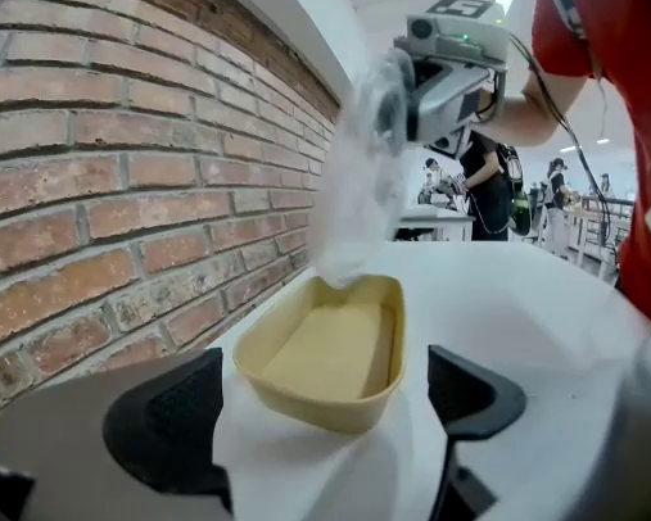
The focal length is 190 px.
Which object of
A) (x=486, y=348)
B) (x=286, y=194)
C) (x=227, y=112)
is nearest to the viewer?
(x=486, y=348)

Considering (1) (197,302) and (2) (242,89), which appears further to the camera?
(2) (242,89)

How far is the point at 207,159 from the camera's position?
0.959 ft

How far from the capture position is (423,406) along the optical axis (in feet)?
0.38

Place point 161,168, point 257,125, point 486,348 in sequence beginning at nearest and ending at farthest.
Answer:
point 486,348 → point 161,168 → point 257,125

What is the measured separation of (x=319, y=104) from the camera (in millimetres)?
717

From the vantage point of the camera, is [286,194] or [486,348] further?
[286,194]

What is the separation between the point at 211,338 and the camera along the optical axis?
1.021 ft

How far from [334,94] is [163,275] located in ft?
3.45

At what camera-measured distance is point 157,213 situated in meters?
0.22

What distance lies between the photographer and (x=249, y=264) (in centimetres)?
40.8

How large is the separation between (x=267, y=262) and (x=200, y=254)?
18.3 cm

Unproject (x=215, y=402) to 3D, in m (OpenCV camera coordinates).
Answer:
(-0.048, 0.062, 0.067)

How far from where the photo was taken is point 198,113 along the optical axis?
25.7cm

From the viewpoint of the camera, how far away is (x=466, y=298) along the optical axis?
249 millimetres

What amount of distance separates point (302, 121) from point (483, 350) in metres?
0.77

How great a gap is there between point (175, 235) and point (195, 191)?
8.2 centimetres

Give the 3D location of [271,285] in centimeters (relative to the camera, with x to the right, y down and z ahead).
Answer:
(-13.6, 6.4, 47.8)

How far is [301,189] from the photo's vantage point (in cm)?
60.8

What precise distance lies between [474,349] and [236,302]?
39.3 centimetres

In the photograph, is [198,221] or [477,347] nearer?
[477,347]

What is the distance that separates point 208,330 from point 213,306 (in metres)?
0.04

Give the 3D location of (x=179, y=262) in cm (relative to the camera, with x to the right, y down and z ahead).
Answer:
(-22.6, 0.4, 26.0)
